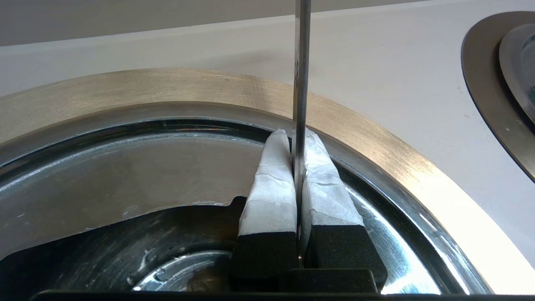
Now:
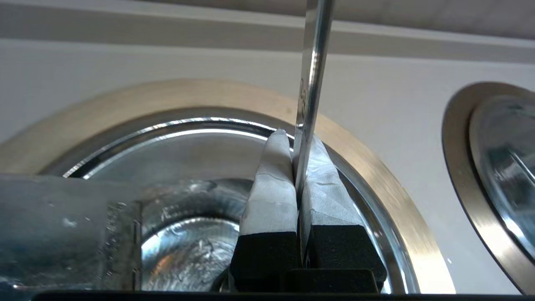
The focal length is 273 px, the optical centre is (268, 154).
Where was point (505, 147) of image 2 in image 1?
out of view
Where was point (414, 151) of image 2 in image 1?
[437, 112]
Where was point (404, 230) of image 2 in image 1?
[456, 231]
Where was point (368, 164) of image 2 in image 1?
[377, 141]
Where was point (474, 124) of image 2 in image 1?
[506, 62]
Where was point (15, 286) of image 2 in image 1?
out of view
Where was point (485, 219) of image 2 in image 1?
out of view
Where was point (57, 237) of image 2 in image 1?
out of view
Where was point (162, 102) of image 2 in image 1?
[47, 111]
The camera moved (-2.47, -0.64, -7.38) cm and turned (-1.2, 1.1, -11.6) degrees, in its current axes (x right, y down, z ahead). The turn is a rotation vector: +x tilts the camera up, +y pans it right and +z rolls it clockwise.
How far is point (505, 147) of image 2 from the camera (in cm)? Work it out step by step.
In image 1: out of view, so can't triangulate
Estimated depth ≈ 29.9 cm
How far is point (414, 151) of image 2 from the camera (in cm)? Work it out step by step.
In image 1: (437, 112)
Lens distortion: small
Without the rotation = (437, 112) rotated by (1.2, -1.1, 11.6) degrees = (436, 141)
Shift in x = 436 - 414 = 22 px
Pixels from centre = 436 - 268 = 168 px
Depth = (focal length * move right - pixels from centre * move ahead) / shift = (273 * (-2.47) - 168 * (-7.38)) / 22 = (-674.31 - (-1239.84)) / 22 = 565.53 / 22 = 25.7 cm
